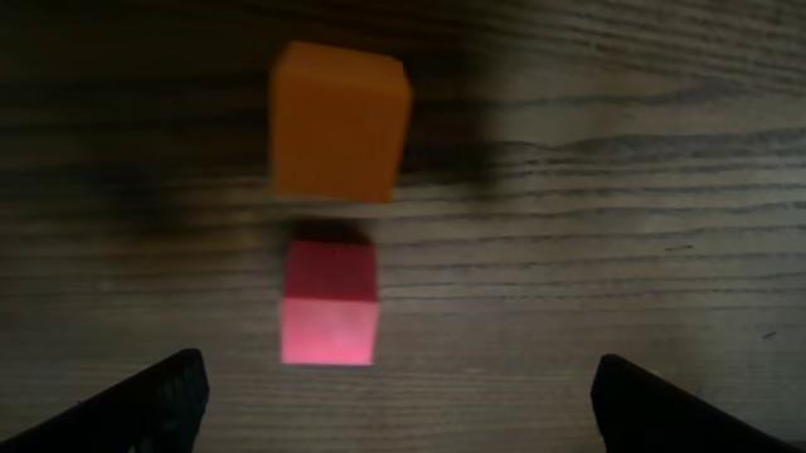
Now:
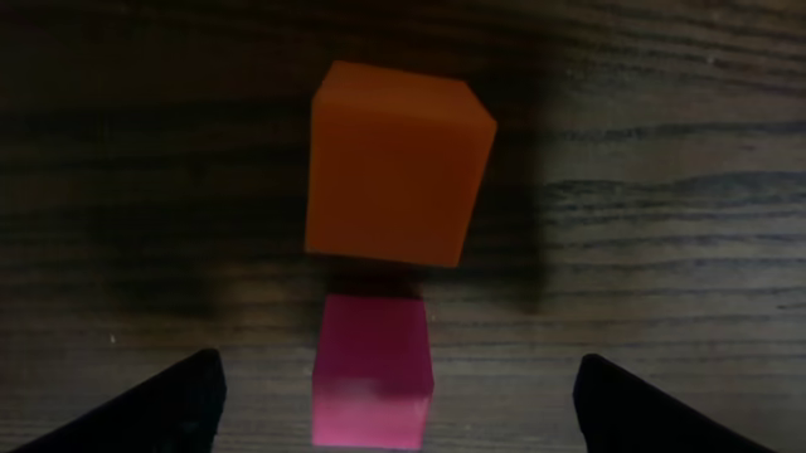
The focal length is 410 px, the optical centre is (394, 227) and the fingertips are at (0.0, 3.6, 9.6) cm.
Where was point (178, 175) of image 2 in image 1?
[164, 135]
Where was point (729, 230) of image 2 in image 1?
[621, 184]
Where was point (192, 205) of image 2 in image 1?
[176, 161]
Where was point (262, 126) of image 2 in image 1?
[232, 94]
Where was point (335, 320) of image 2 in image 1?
[298, 262]
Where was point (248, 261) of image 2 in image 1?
[226, 210]
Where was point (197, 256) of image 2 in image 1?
[182, 206]
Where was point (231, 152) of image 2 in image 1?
[207, 116]
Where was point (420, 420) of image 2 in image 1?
[369, 336]
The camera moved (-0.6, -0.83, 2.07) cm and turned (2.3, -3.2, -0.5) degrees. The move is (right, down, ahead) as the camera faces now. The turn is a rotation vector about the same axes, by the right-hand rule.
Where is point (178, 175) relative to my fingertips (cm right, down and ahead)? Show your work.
Same point in image 1: (164, 135)
Lens distortion: small
Corrected for the turn = (164, 135) rotated by (-2.3, 3.2, 0.5) degrees = (196, 153)
Shift in y = 153 - 175 = -22 px
Pixels from centre = 153 - 227 = -74 px
Depth = (focal length · move down - pixels from centre · move ahead) / shift = (410 · (-0.83) - (-74) · 2.07) / (-22) = (-340.3 - (-153.18)) / (-22) = -187.12 / (-22) = 8.5 cm
Right of the camera = (x - centre x) · depth / focal length = (178 - 394) · 8.5 / 410 = -4.5 cm
Down from the camera = (y - centre y) · depth / focal length = (175 - 227) · 8.5 / 410 = -1.1 cm
From the fingertips = (right, down, depth) - fingertips = (-4.5, -1.1, 8.5) - (0.0, 3.6, 9.6) = (-4.5, -4.7, -1.1) cm
Would the fingertips close on that exact spot? no
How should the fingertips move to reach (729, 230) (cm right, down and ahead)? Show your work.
Same point in image 1: (621, 184)
Lens distortion: small
Corrected for the turn = (621, 184) rotated by (-2.3, 3.2, 0.5) degrees = (651, 202)
Shift in x = 651 - 729 = -78 px
Pixels from centre = 651 - 394 = 257 px
Depth = (focal length · move right - pixels from centre · move ahead) / shift = (410 · (-0.6) - 257 · 2.07) / (-78) = (-246 - 531.99) / (-78) = -777.99 / (-78) = 10.0 cm
Right of the camera ≈ 8.3 cm
Down from the camera ≈ 0.1 cm
From the fingertips = (right, down, depth) - fingertips = (8.3, 0.1, 10.0) - (0.0, 3.6, 9.6) = (8.3, -3.5, 0.4) cm
Would the fingertips close on that exact spot? no
